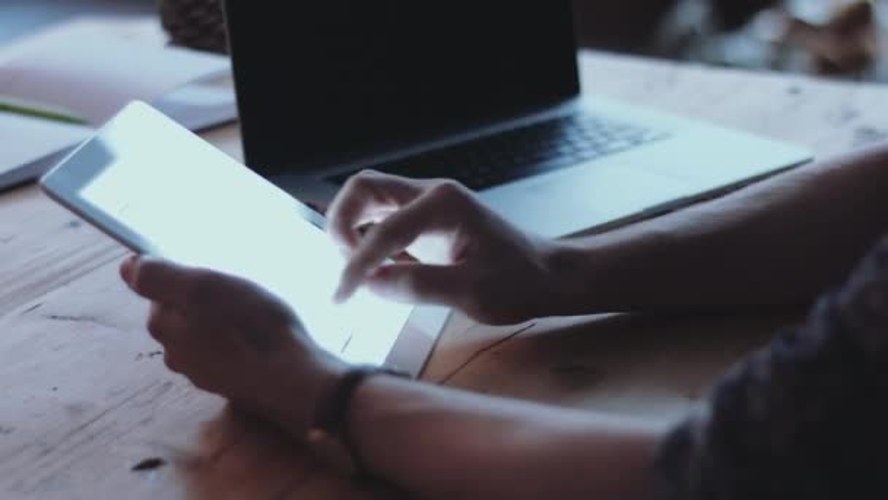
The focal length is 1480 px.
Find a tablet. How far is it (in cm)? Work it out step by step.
Pixel: (232, 231)
Edge pixels: (83, 144), (431, 348)
Span in pixels = sqrt((431 - 83)**2 + (348 - 144)**2) = 403 px
True span ~ 21.0 cm
Distance from the camera = focal length * true span / span in pixels = 1480 * 21.0 / 403 = 77.1 cm
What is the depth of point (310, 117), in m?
1.011
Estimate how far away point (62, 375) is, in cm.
79.0
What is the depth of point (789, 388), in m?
0.601
